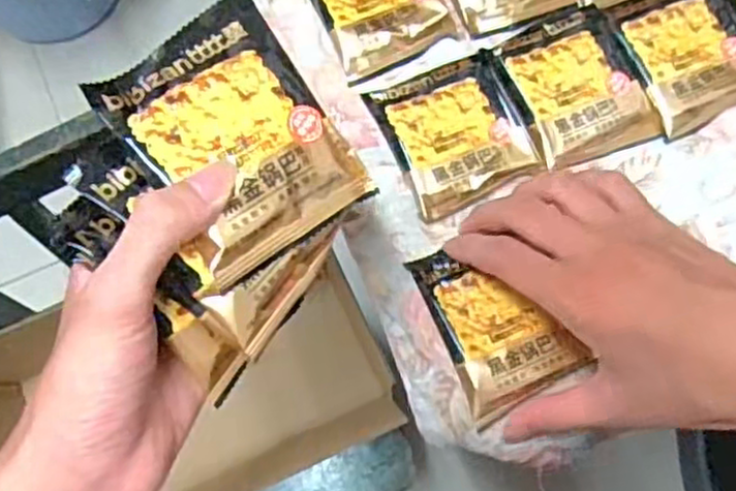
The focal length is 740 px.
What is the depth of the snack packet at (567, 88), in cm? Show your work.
Edge pixels: (541, 21), (613, 153)
Actual size ≈ 8.8 cm
Apparent size = sqrt((613 - 541)^2 + (153 - 21)^2) = 150 px
Depth = focal length * actual size / apparent size = 740 * 8.8 / 150 = 43.4 cm
